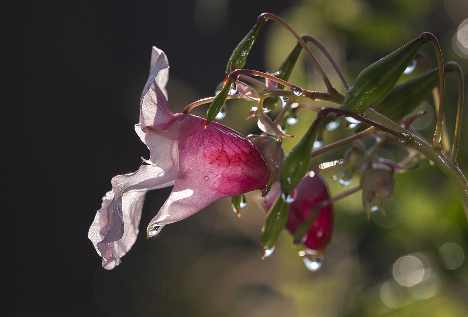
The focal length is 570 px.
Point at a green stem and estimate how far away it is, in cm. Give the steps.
Position in the image: (442, 89)
Endpoints: (432, 33), (438, 147)
Apparent span = √((438 - 432)² + (147 - 33)²) = 114 px
True span ≈ 2.1 cm
Distance = focal length × true span / apparent span = 570 × 2.1 / 114 = 10.5 cm
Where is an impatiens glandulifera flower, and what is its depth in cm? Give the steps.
Position in the image: (174, 165)
Endpoints: (97, 251), (217, 124)
Apparent span = √((217 - 97)² + (251 - 124)²) = 175 px
True span ≈ 3.3 cm
Distance = focal length × true span / apparent span = 570 × 3.3 / 175 = 10.7 cm
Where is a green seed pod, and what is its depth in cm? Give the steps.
Position in the image: (380, 78)
Endpoints: (345, 109), (424, 37)
Apparent span = √((424 - 345)² + (109 - 37)²) = 107 px
True span ≈ 1.9 cm
Distance = focal length × true span / apparent span = 570 × 1.9 / 107 = 10.1 cm
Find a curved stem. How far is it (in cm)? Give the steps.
Position in the image: (294, 88)
Endpoints: (231, 72), (342, 100)
Apparent span = √((342 - 231)² + (100 - 72)²) = 114 px
True span ≈ 2.1 cm
Distance = focal length × true span / apparent span = 570 × 2.1 / 114 = 10.5 cm
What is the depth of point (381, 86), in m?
0.099
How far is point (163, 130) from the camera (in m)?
0.107
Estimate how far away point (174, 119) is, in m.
0.109
